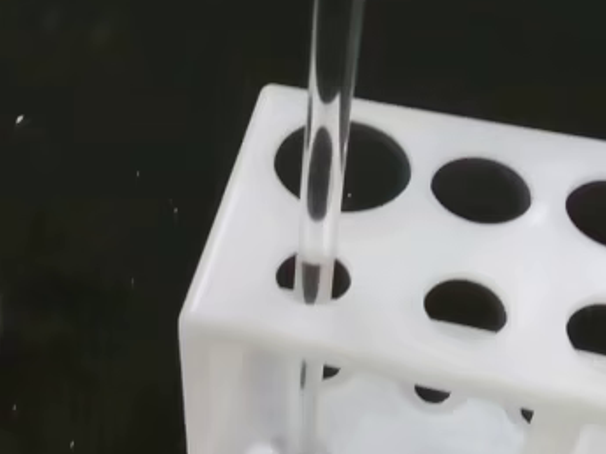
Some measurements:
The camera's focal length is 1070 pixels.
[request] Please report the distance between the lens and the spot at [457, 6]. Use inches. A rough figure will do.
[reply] 16 inches
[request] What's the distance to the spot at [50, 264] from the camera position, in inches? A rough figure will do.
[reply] 13 inches
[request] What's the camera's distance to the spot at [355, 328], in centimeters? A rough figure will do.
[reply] 21 centimeters
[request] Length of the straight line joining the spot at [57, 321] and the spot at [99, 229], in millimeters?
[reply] 36 millimeters
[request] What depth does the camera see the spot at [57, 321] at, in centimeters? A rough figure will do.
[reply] 31 centimeters
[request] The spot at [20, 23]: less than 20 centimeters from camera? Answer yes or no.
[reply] no
